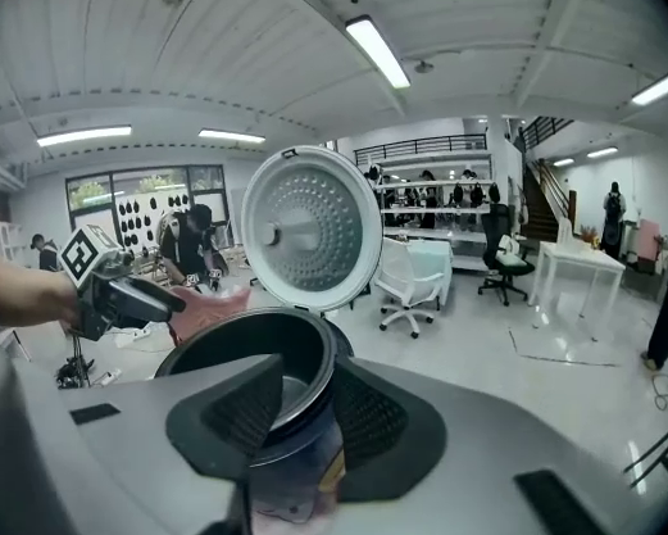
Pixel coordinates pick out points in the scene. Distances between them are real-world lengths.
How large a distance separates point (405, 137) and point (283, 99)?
8.559 ft

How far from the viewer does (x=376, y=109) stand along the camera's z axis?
9.332 ft

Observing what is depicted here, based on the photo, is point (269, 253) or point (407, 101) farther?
point (407, 101)

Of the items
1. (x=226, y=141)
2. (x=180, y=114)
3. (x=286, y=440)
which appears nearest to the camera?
(x=286, y=440)

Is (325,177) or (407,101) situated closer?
(325,177)

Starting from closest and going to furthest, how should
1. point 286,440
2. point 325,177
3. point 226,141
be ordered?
point 286,440, point 325,177, point 226,141

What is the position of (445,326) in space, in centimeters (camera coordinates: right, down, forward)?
(109.4, 57.2, 174.4)

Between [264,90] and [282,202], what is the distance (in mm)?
2974

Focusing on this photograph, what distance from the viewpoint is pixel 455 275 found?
9.056 feet

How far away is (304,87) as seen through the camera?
2066mm

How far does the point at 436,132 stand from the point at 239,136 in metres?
3.80

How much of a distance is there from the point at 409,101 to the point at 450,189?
161.4cm

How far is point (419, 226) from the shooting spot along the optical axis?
143.69 inches

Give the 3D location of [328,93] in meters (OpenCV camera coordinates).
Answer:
(-0.010, -2.552, 2.255)

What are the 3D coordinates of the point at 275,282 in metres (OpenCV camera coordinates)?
(-0.112, 0.030, 0.356)

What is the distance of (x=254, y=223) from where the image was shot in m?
0.34

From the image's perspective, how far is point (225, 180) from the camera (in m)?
3.96

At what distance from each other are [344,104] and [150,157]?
3884 millimetres

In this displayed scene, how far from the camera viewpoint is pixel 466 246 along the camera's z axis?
295.5cm

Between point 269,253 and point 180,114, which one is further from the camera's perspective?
point 180,114

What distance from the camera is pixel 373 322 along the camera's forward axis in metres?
1.92

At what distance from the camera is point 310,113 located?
9.398 ft

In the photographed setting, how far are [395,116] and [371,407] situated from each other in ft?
13.61
